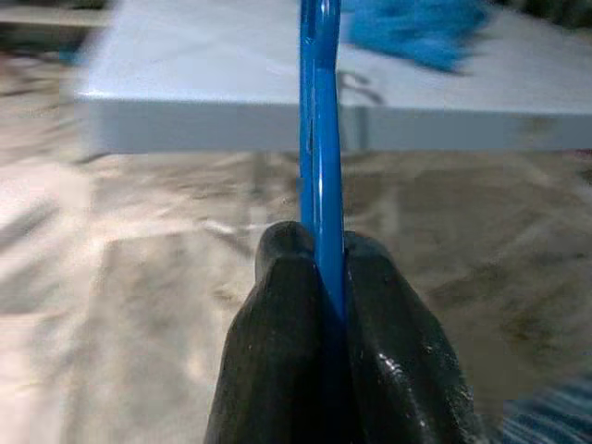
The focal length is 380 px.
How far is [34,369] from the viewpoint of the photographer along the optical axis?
2.702 feet

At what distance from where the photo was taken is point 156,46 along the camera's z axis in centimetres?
35.2

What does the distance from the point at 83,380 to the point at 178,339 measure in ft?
0.695

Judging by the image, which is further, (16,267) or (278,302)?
(16,267)

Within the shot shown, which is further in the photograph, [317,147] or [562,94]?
[562,94]

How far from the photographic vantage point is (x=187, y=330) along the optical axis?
0.927 meters

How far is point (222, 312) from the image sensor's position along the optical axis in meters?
0.975

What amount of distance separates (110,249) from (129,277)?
13.2 cm

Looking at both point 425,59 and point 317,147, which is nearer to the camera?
point 317,147

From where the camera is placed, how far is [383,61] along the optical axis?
1.304 feet

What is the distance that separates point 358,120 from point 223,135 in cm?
10.8

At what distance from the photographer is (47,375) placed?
81.9cm

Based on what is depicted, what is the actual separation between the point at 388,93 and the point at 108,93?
0.736 feet

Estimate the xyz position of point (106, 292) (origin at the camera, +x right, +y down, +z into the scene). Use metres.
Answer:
(-0.503, 0.187, 0.980)

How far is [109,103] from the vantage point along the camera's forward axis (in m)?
0.255

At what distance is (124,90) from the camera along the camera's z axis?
270 mm

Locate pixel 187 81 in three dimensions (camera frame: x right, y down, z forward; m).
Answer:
(-0.087, -0.111, 0.295)

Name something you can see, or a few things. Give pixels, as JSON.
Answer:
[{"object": "blue hanger", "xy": [319, 140]}]
